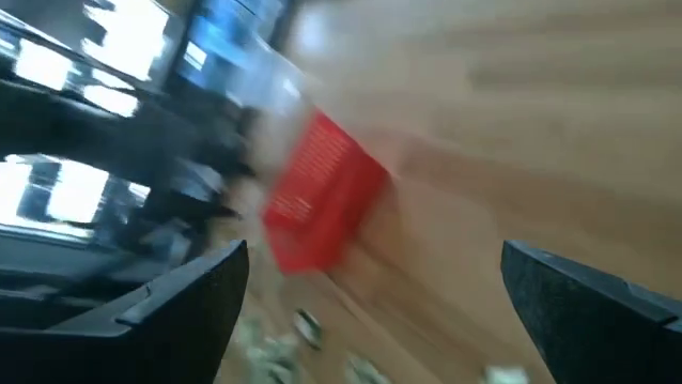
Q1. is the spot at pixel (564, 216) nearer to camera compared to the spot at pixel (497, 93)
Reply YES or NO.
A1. YES

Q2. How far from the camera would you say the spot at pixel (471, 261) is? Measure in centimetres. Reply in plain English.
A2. Depth: 25.6cm.

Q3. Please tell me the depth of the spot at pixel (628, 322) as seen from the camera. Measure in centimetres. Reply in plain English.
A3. Estimated at 6.4cm.

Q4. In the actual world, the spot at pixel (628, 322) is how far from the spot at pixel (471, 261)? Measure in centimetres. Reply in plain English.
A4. Roughly 19.9cm.

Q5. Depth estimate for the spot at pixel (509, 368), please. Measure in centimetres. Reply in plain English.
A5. Looks like 21.5cm.

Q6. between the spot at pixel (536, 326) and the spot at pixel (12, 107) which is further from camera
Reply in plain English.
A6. The spot at pixel (12, 107), it's more distant.

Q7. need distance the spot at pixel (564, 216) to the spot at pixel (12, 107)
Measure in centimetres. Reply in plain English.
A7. I'd say 40.9cm.

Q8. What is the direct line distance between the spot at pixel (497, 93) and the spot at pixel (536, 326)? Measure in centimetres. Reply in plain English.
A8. Looks like 23.4cm.

